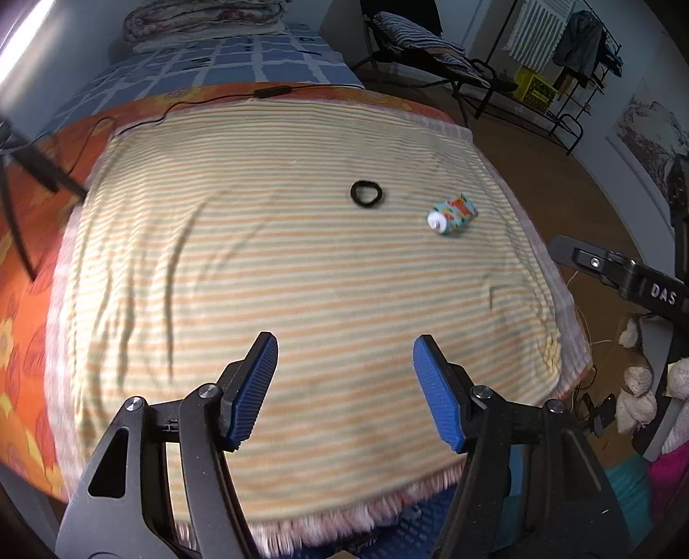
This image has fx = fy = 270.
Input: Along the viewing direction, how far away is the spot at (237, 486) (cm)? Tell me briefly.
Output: The spot at (237, 486) is at a depth of 13.5 cm.
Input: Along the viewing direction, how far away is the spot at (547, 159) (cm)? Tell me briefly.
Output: The spot at (547, 159) is at a depth of 147.9 cm.
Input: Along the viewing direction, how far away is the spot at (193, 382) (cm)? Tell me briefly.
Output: The spot at (193, 382) is at a depth of 16.1 cm.
